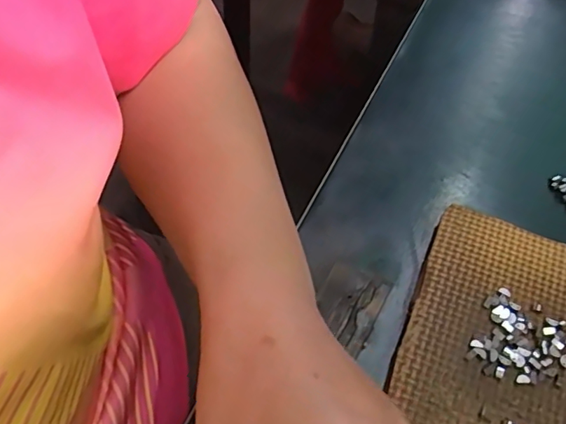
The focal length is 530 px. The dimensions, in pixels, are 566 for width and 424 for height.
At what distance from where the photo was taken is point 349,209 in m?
0.312

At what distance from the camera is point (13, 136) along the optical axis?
17.1cm

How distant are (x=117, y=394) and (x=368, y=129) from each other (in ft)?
0.705

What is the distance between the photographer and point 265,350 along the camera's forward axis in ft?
0.586

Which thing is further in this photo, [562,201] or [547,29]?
[547,29]

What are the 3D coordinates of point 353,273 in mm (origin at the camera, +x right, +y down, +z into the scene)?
(39, 33, 285)

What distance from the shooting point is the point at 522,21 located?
41.8 centimetres

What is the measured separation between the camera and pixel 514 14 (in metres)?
0.421

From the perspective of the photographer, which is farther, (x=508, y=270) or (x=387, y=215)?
(x=387, y=215)

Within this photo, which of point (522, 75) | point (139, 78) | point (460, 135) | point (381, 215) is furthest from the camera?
point (522, 75)

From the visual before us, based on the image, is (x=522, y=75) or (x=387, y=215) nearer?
(x=387, y=215)

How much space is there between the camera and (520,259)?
28.5cm

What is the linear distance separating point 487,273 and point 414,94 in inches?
5.78

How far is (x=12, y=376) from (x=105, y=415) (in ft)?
0.403

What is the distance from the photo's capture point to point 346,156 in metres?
0.338

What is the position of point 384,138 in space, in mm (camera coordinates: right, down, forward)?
(68, -48, 341)

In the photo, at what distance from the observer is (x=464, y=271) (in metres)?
0.278

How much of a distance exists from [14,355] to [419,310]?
0.179m

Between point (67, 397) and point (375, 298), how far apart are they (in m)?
0.149

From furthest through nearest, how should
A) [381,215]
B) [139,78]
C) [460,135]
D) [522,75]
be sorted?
[522,75]
[460,135]
[381,215]
[139,78]

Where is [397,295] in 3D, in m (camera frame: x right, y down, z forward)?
(0.062, 0.045, 0.281)

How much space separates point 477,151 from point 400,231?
89 millimetres

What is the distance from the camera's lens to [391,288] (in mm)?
283
